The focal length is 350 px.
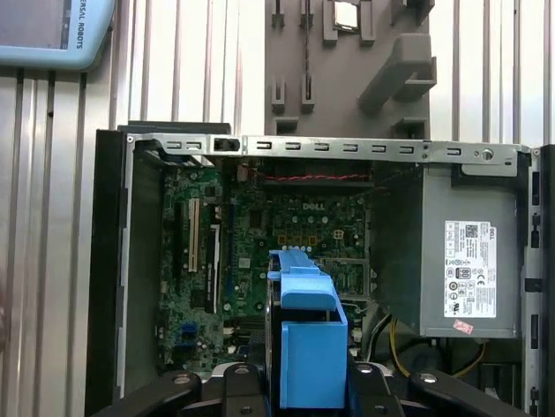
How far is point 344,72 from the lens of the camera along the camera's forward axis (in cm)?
44.2

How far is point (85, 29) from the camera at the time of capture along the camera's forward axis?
1.339 feet

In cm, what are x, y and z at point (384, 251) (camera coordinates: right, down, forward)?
(11.4, 4.6, 37.4)

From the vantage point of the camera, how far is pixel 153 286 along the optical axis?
1.249 ft

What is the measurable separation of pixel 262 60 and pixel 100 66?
20.9 cm

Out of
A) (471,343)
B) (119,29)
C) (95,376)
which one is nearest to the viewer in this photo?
(95,376)

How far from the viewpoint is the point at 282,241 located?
0.413 meters

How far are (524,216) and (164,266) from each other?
367 millimetres

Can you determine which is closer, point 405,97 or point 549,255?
point 549,255

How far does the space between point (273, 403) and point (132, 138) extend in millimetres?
228

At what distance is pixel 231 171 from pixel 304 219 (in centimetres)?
10.4

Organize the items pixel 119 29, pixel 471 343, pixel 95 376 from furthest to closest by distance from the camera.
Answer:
pixel 119 29 → pixel 471 343 → pixel 95 376

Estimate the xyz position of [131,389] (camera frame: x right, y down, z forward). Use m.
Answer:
(-0.121, 0.149, 0.283)

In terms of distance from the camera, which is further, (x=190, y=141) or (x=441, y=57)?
(x=441, y=57)

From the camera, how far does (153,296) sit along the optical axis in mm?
384

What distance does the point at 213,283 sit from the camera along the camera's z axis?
13.61 inches

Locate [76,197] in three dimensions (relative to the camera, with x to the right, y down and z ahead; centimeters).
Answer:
(-25.5, -1.4, 43.8)

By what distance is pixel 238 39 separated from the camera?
45.1 centimetres

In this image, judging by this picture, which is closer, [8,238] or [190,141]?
[190,141]

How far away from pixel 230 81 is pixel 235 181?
0.434 ft

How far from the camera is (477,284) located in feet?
0.923

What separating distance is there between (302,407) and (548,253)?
10.35 inches

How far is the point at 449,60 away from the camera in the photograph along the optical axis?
45.4 cm
